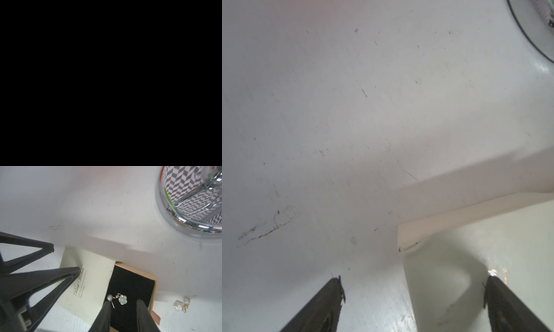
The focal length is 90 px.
Who's farther from the camera here, the earrings located at (x=122, y=300) or pixel (x=32, y=197)?
Pixel (x=32, y=197) is more distant.
What is the distance between the camera and pixel (x=188, y=320)?
Maybe 122 millimetres.
Who's closer to the camera, pixel (x=130, y=299) or pixel (x=162, y=247)?
Pixel (x=130, y=299) is closer.
depth from camera for pixel (x=213, y=263)
It's 123 millimetres away.
the camera and pixel (x=160, y=178) more than 200 millimetres apart?
No.
Camera-to-pixel (x=169, y=175) range?
Roughly 137 millimetres.
